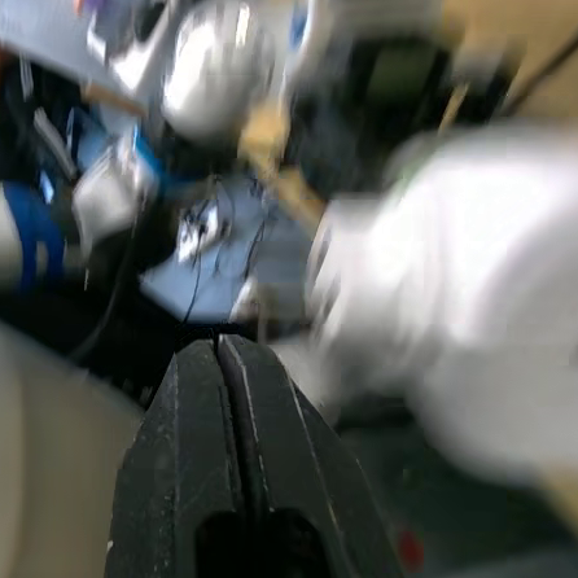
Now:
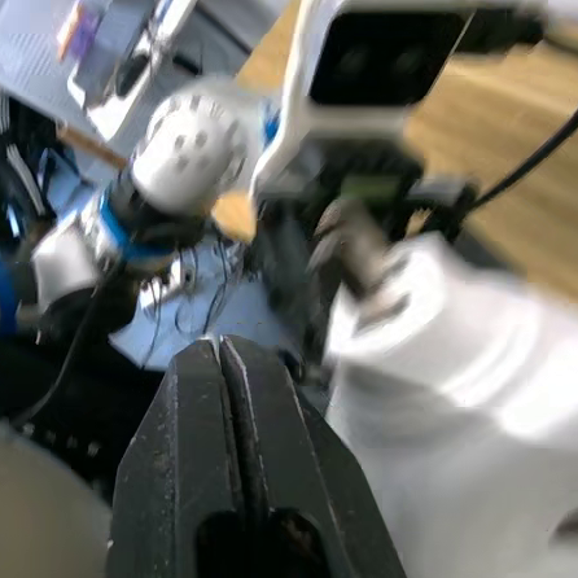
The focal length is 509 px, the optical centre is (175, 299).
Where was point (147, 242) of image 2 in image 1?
[182, 170]
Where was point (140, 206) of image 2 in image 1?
[172, 136]
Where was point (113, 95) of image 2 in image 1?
[133, 40]
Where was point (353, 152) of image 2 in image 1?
[377, 34]
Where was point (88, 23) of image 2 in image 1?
out of view
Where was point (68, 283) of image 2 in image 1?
[110, 216]
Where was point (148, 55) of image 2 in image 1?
out of view
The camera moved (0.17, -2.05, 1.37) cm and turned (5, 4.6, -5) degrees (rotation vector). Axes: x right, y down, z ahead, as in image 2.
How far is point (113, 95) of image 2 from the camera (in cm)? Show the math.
In image 1: (133, 40)
Lens distortion: small
Without the rotation = (133, 40) rotated by (-5, -4.6, 5) degrees = (114, 88)
Shift in y = 88 - 95 = -7 px, too small to triangulate
Estimated depth: about 113.1 cm
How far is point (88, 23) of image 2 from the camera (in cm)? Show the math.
In image 1: out of view, so can't triangulate
Estimated depth: about 134.5 cm
